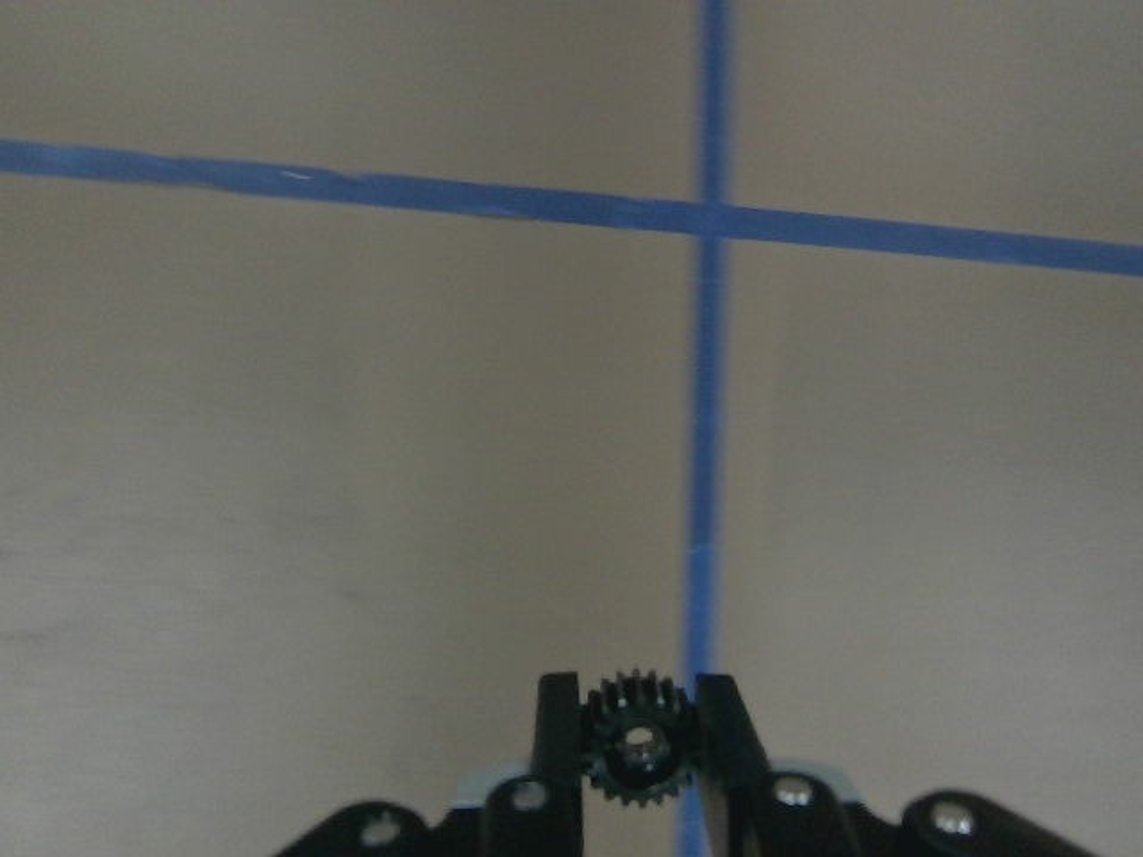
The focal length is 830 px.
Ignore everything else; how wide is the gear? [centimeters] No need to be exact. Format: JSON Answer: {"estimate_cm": 2}
